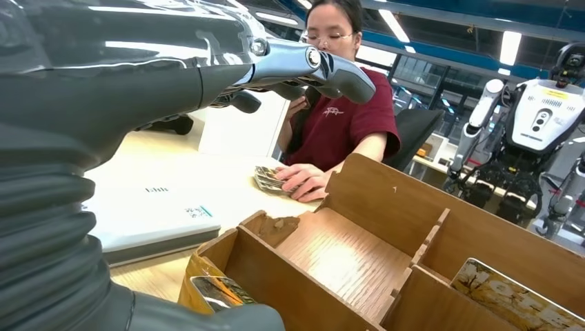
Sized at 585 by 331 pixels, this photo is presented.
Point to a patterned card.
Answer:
[514, 301]

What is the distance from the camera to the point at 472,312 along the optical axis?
0.16m
